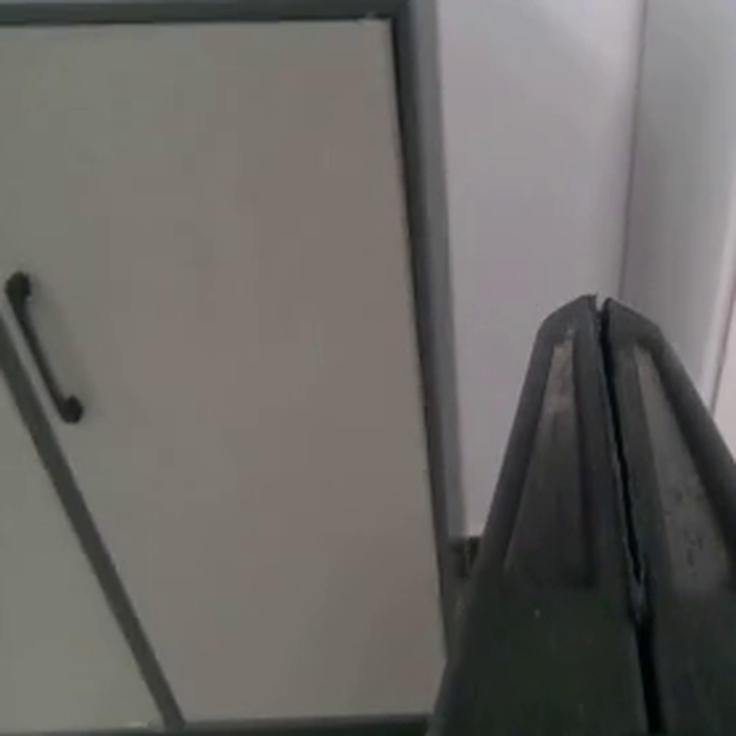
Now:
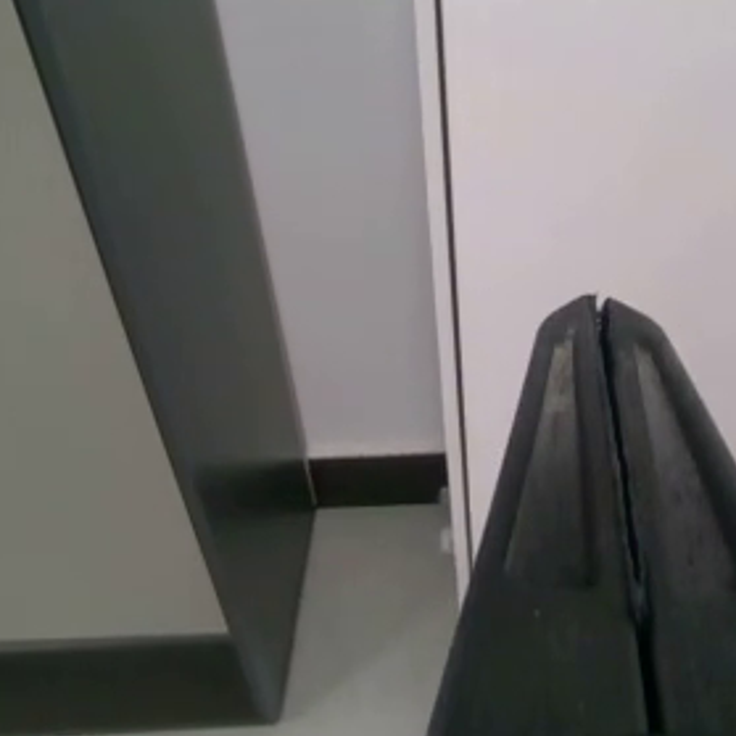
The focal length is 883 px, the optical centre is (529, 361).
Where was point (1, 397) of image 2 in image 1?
[317, 538]
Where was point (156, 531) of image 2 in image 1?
[414, 636]
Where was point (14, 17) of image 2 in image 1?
[414, 282]
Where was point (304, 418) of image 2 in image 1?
[473, 504]
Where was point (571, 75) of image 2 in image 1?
out of view
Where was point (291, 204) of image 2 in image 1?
[490, 333]
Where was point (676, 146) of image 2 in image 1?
out of view
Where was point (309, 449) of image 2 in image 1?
[473, 530]
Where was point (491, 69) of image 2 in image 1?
out of view
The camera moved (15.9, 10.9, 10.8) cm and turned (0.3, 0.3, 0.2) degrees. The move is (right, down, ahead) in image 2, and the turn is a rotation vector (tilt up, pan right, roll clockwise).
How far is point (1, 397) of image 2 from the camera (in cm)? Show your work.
Match in image 1: (317, 538)
Lens distortion: small
Without the rotation = (317, 538) rotated by (-0.3, -0.3, -0.2) degrees = (313, 544)
Parallax in x = 313 - 1 = 312 px
Pixels from centre = 313 - 529 = -216 px
Depth = (focal length × move right - pixels from centre × move ahead) / parallax = (883 × 15.9 - (-216) × 10.8) / 312 = (14039.7 - (-2332.8)) / 312 = 16372.5 / 312 = 52.5 cm
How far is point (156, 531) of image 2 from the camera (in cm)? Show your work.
Match in image 1: (414, 636)
Lens distortion: small
Without the rotation = (414, 636) rotated by (-0.3, -0.3, -0.2) degrees = (410, 642)
Parallax in x = 410 - 156 = 254 px
Pixels from centre = 410 - 529 = -119 px
Depth = (focal length × move right - pixels from centre × move ahead) / parallax = (883 × 15.9 - (-119) × 10.8) / 254 = (14039.7 - (-1285.2)) / 254 = 15324.9 / 254 = 60.3 cm
